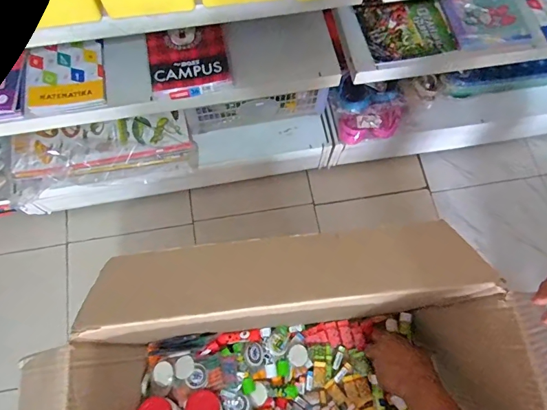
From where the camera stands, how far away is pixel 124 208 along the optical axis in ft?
4.098

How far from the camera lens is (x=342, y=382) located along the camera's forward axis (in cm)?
68.8

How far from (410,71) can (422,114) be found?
21.6 centimetres

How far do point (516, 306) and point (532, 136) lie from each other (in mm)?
1180

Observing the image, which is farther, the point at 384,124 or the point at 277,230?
the point at 277,230

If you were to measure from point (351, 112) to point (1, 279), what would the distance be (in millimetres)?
1176

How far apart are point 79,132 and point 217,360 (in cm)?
77.7

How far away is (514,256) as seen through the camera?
1.265 meters

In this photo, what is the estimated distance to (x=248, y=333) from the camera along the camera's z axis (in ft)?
2.247

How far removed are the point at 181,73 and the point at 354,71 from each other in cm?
40.7

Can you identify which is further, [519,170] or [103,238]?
[519,170]

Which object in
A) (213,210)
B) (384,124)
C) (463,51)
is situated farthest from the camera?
(213,210)

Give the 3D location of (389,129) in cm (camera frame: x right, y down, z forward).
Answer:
(33.8, -21.9, 113.3)

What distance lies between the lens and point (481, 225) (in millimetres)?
1290

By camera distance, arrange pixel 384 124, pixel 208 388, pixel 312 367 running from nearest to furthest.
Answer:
1. pixel 208 388
2. pixel 312 367
3. pixel 384 124

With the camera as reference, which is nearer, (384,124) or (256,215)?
(384,124)

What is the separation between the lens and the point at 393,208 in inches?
50.79

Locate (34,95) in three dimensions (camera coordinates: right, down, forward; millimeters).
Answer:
(-516, -237, 842)

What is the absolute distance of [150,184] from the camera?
1.138m

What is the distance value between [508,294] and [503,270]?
3.128 ft

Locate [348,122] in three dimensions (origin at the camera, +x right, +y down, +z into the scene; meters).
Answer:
(0.211, -0.234, 1.100)

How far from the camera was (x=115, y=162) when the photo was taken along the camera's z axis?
1.088m

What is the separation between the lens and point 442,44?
3.082 ft
